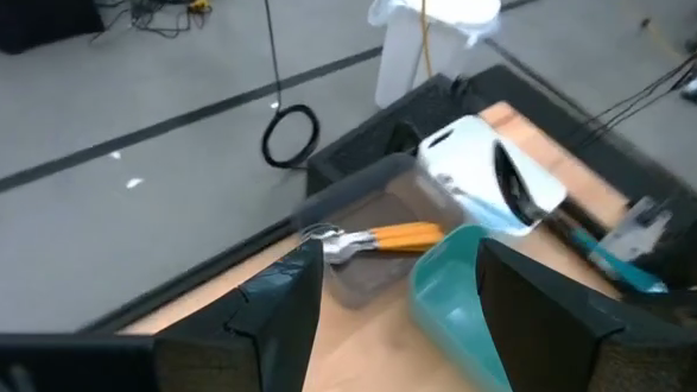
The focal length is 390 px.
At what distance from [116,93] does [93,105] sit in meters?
0.117

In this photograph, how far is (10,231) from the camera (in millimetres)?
1387

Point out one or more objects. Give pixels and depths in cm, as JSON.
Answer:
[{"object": "orange-handled utensil", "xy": [376, 238], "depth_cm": 52.8}]

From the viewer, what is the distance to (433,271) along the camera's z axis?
0.520 m

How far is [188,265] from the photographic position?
137.9 cm

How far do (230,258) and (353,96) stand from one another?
1647 mm

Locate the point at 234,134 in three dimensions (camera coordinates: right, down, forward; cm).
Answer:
(-51.7, -27.8, 176.5)

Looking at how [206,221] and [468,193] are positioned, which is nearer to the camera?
[468,193]

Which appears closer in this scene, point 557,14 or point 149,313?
point 149,313

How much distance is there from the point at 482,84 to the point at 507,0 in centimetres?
117.6

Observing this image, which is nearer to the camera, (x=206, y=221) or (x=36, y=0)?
(x=206, y=221)

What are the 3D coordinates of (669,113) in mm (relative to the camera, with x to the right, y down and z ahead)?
(1959, -504, 2253)

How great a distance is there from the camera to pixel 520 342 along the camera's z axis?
0.080m

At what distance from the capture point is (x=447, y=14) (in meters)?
1.387

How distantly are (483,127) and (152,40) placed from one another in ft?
6.809

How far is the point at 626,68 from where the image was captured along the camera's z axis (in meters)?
2.482

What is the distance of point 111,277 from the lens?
1.327m

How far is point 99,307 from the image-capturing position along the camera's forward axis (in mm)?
1267
